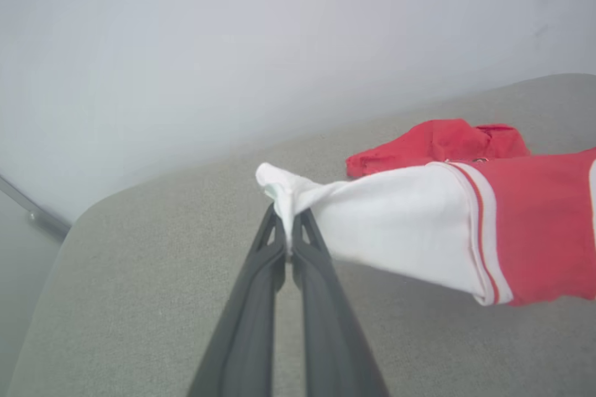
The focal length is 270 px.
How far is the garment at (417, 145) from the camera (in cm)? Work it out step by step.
Real span: about 23.3 cm
Edges: (356, 154), (519, 132)
Span in pixels = sqrt((519 - 356)^2 + (154 - 132)^2) = 164 px
Distance from the camera = focal length * real span / span in pixels = 270 * 23.3 / 164 = 38.4 cm
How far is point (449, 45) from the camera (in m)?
0.623
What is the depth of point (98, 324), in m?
0.314
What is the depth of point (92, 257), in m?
0.390
